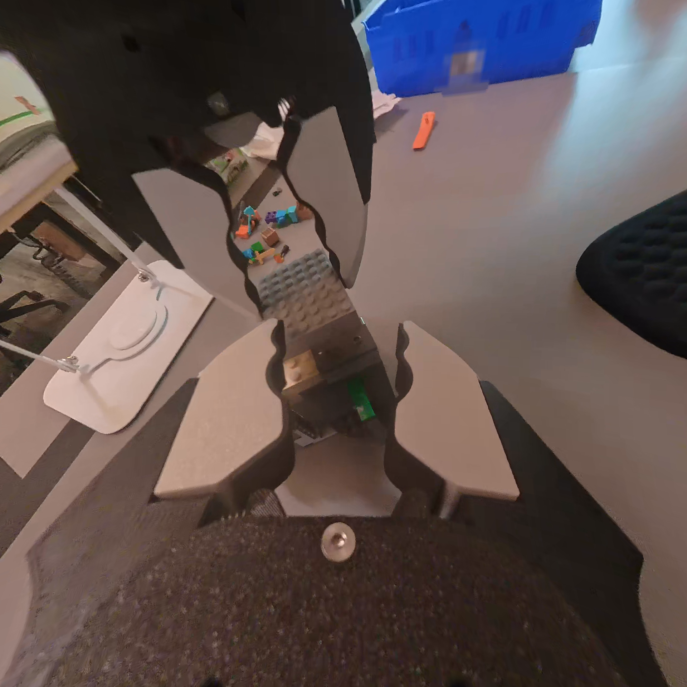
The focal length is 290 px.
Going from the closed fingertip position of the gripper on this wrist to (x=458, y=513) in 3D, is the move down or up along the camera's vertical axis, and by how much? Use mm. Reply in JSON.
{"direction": "down", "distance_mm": 46}

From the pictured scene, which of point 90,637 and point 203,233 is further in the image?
point 203,233

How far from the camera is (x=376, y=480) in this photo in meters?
0.203

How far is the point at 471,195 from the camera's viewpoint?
12.50 inches

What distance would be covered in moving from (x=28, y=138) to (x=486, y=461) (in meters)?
0.364

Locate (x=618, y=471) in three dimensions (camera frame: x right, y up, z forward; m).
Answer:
(0.161, -0.075, 0.169)

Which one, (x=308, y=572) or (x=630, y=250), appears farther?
(x=630, y=250)

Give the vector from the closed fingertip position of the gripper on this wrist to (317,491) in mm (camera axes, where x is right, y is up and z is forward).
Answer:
(-17, -116, 66)

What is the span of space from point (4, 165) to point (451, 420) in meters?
0.355

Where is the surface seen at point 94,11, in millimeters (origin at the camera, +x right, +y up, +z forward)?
(-62, 83, 72)

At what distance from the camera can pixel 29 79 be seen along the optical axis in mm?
215

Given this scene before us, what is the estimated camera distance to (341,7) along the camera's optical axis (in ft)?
0.287

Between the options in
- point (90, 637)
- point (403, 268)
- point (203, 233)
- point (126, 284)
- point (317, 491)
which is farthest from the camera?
point (126, 284)

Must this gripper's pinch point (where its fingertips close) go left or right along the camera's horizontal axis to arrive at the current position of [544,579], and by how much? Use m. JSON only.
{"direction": "right", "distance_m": 0.035}

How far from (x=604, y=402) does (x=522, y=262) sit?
0.131 meters

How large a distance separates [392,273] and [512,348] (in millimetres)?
131

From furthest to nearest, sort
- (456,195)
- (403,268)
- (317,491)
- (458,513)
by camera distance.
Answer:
(456,195) → (403,268) → (317,491) → (458,513)

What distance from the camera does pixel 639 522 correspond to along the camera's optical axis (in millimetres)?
156

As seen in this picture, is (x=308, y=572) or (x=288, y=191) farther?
(x=288, y=191)

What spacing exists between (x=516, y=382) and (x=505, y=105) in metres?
0.397

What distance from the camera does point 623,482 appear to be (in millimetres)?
166

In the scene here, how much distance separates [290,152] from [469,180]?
11.68 inches

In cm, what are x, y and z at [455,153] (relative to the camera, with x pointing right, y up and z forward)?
(14.1, 23.9, 36.3)

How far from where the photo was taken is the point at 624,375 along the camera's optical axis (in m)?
0.192

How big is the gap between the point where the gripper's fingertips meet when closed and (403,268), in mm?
175

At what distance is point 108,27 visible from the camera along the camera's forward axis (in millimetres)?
75

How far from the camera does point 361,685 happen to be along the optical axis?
3.6 cm
